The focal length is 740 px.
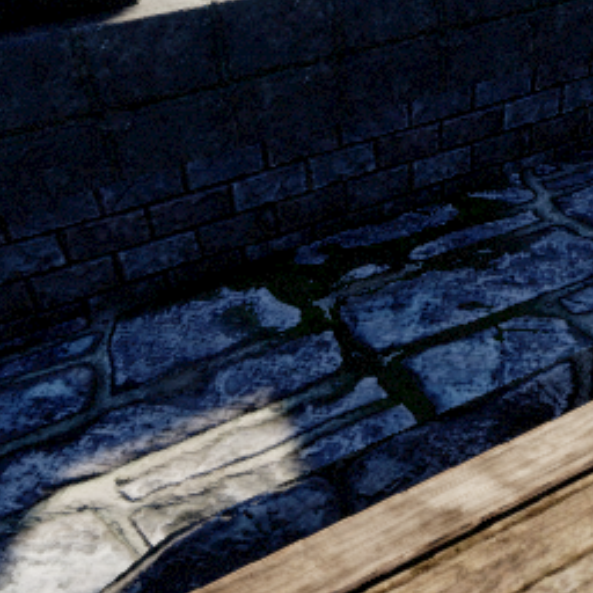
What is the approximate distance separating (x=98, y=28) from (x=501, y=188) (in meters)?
2.04

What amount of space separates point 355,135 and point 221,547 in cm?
211

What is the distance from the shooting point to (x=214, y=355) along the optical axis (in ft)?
9.43

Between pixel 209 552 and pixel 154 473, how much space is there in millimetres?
316

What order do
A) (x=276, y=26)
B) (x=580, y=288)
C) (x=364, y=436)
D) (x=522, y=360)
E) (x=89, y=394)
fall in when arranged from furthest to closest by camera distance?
(x=276, y=26), (x=580, y=288), (x=89, y=394), (x=522, y=360), (x=364, y=436)

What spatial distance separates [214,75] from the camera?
3.22 metres

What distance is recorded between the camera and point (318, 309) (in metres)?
3.09

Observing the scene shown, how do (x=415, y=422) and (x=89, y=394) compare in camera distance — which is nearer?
(x=415, y=422)

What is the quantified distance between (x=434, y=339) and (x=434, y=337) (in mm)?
18

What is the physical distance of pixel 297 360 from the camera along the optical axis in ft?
9.08

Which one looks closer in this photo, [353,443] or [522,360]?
[353,443]

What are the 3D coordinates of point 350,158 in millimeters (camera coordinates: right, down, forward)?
(260, -587, 3637)

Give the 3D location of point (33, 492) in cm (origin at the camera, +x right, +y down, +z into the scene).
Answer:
(-82, 62, 229)

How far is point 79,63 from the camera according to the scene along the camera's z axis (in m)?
2.99

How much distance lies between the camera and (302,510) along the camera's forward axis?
7.37 feet

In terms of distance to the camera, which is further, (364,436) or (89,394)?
(89,394)

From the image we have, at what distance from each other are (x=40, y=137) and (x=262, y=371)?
3.90 ft

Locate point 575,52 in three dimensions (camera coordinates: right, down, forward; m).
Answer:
(1.41, -1.16, 4.01)

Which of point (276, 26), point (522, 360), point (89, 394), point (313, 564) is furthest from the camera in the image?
point (276, 26)

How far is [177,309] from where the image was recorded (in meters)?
3.25

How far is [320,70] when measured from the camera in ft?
11.2

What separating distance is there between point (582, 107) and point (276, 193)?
1807mm

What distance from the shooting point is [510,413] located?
8.32 ft
